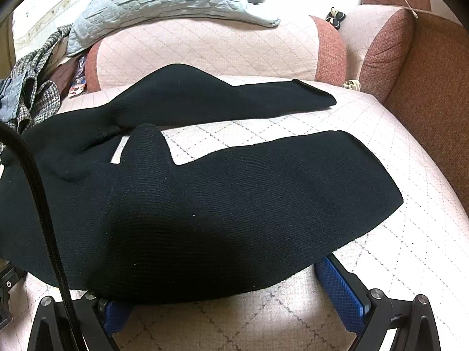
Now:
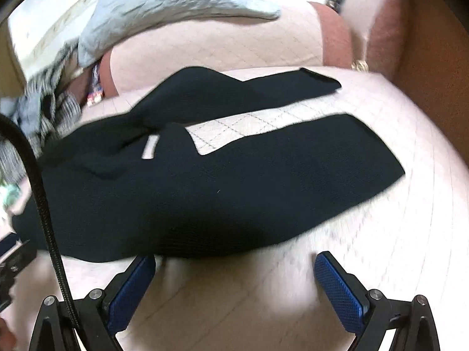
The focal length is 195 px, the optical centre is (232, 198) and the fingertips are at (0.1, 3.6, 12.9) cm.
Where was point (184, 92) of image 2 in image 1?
[166, 91]
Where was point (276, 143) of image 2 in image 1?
[264, 157]
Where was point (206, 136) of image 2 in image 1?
[184, 143]
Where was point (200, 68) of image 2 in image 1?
[186, 68]
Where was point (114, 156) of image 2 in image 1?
[79, 156]
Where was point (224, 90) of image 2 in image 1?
[210, 94]
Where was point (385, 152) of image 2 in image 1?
[385, 176]
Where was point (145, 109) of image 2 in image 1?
[121, 105]
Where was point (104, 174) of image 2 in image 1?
[66, 176]
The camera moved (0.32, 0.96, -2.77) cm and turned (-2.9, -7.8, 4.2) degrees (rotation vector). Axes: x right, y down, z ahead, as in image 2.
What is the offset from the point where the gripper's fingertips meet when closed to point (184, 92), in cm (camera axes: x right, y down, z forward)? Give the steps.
Same point in image 1: (166, 91)
Lens distortion: too large to triangulate
Depth ≈ 21.8 cm
Right of the camera ≈ -6.2 cm
Down from the camera ≈ -13.6 cm
Offset = (right, down, depth) − fingertips = (-6.2, -13.6, 21.8) − (0.1, 3.6, 12.9) = (-6.3, -17.2, 8.9) cm
Between the fingers? no
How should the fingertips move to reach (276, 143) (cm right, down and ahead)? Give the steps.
Same point in image 1: (264, 157)
Lens distortion: too large to triangulate
Depth ≈ 16.9 cm
Right of the camera ≈ 4.0 cm
Down from the camera ≈ -5.0 cm
Offset = (right, down, depth) − fingertips = (4.0, -5.0, 16.9) − (0.1, 3.6, 12.9) = (3.9, -8.6, 4.0) cm
Between the fingers? no
